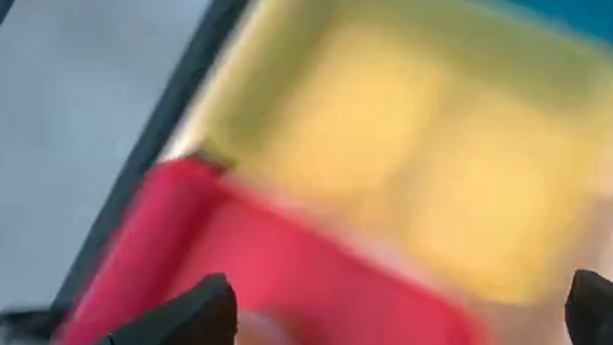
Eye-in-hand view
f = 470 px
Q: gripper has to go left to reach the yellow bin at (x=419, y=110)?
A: No
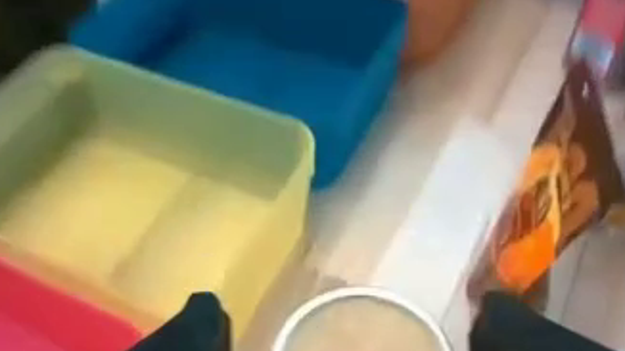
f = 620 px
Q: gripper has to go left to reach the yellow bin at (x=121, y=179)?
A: Yes
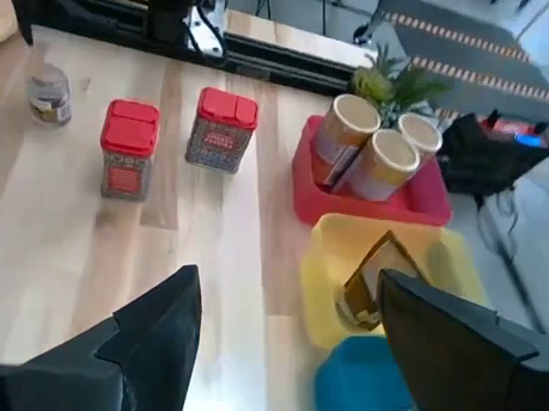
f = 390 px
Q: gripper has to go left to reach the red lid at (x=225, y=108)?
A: Yes
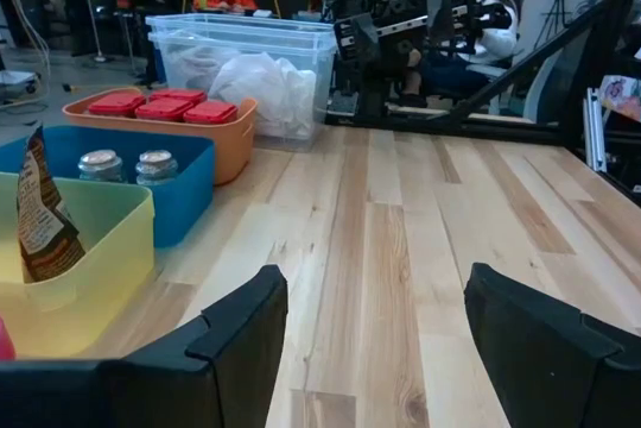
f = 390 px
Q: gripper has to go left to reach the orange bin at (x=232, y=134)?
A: Yes
